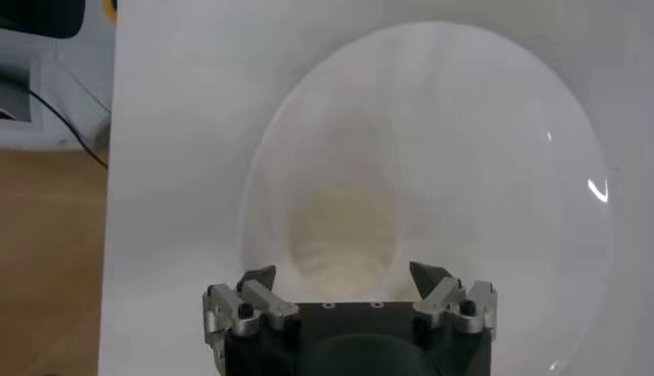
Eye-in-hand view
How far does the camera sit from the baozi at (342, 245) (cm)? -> 25.9
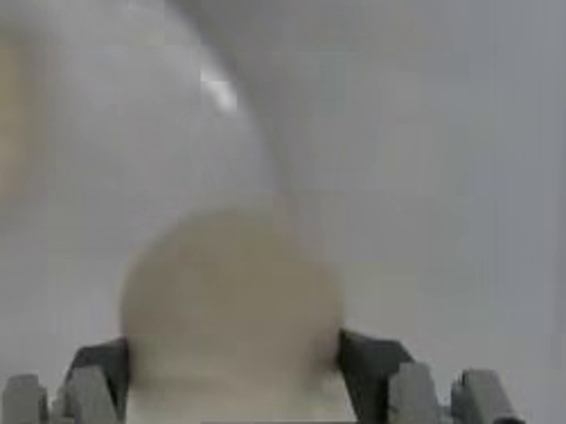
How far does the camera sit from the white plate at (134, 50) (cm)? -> 30.3
